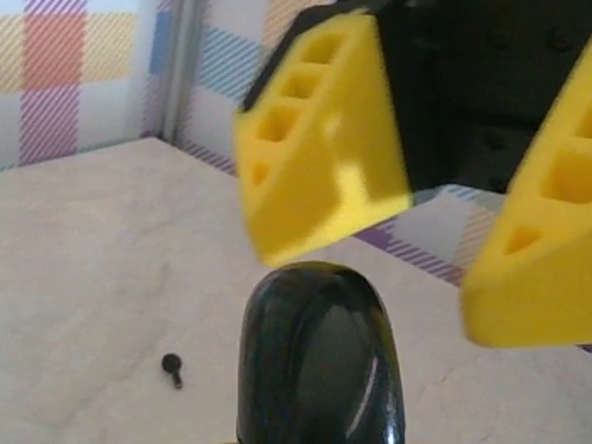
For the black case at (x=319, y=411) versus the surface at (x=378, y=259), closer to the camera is the black case at (x=319, y=411).
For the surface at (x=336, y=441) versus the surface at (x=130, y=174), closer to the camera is the surface at (x=336, y=441).
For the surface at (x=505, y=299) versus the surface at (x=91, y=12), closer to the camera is the surface at (x=505, y=299).
